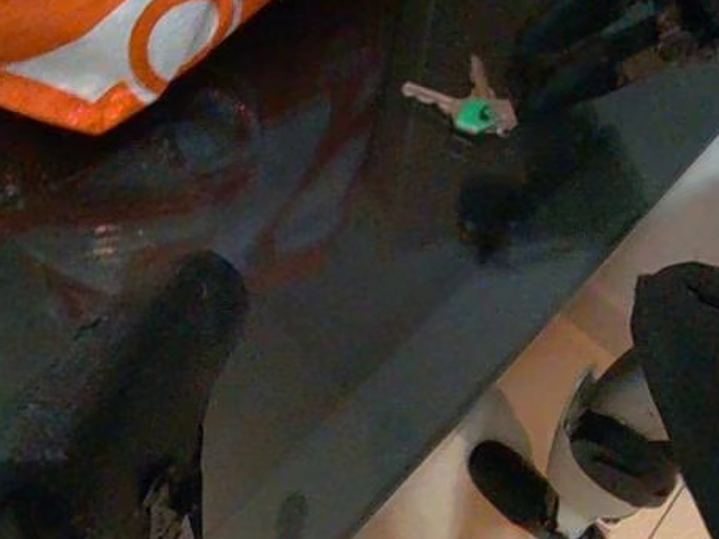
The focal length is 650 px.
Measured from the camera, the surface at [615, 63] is 257 millimeters away.
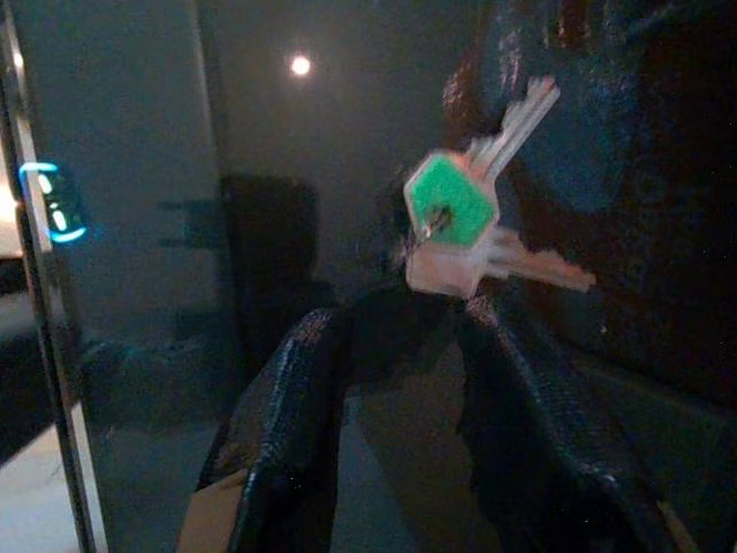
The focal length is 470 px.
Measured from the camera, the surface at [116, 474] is 123 millimeters away.
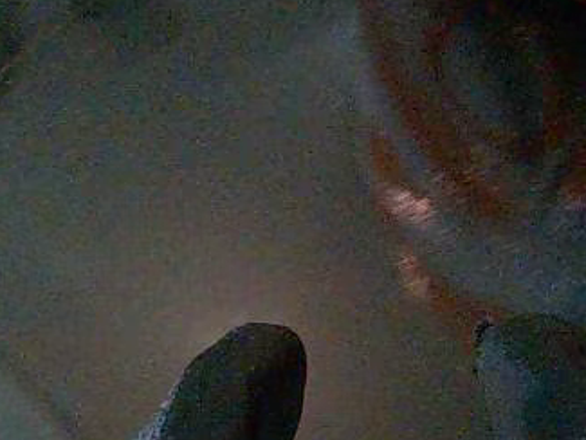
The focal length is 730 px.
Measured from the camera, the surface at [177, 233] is 183 millimeters away.
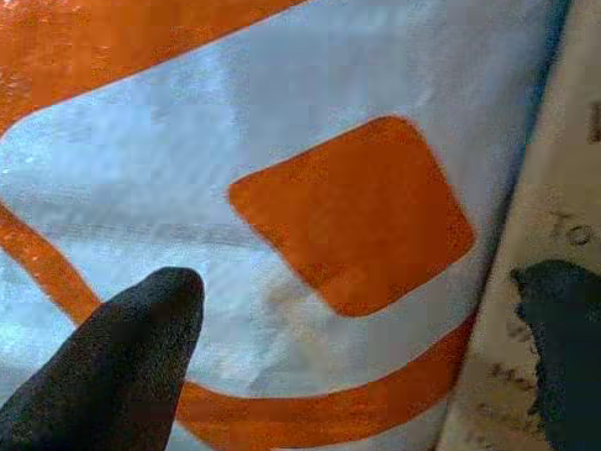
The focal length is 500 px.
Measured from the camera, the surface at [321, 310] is 142 millimeters away.
